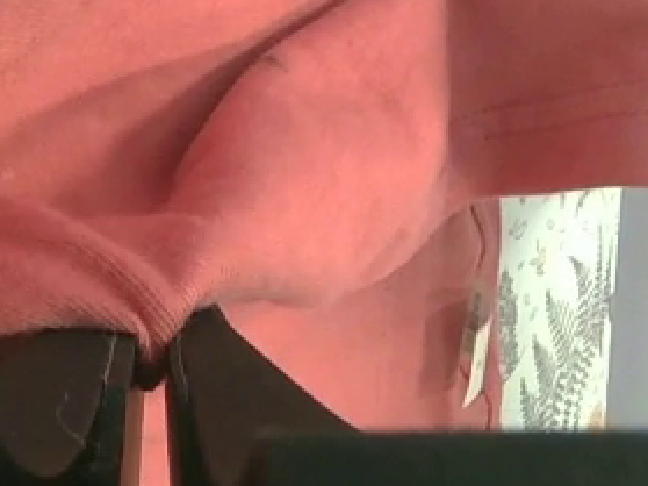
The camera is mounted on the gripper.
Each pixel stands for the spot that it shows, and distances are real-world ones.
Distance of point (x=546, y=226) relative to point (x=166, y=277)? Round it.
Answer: 27 centimetres
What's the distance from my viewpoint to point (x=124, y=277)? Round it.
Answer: 11 centimetres
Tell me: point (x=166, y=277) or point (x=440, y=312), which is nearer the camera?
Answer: point (x=166, y=277)
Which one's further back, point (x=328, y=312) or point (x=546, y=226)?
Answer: point (x=546, y=226)
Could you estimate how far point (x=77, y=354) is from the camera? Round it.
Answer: 10 centimetres
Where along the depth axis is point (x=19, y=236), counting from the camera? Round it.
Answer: 11 centimetres
